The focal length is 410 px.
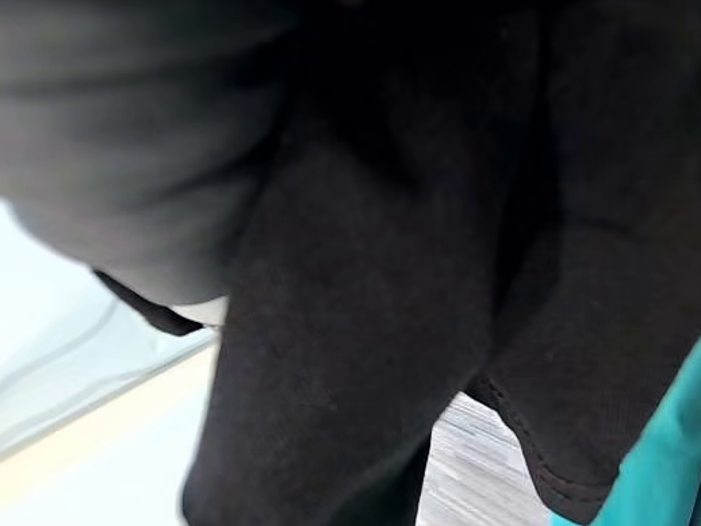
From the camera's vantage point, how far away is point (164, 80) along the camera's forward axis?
0.05 meters

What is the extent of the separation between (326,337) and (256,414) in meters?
0.02

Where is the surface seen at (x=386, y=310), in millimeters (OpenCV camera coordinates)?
(5, 7, 61)

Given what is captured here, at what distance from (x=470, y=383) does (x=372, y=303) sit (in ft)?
0.13

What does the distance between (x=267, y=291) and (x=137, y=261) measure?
25 mm

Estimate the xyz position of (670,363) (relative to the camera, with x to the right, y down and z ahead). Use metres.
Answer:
(0.059, 0.018, 0.071)

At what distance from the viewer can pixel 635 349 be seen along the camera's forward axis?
0.07 meters

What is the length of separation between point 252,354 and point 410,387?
0.03 metres

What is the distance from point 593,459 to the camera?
8.4cm

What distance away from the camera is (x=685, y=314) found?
67 mm

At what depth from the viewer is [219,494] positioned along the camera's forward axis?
6.7 cm

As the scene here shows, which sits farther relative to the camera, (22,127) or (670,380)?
(670,380)

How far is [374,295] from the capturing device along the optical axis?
0.06m

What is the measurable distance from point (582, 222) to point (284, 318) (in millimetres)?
50

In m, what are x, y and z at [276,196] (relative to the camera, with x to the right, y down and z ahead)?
(-0.011, -0.010, 0.062)

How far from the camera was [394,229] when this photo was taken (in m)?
0.06

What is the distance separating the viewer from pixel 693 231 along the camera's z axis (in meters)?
0.06

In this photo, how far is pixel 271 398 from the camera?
0.06m
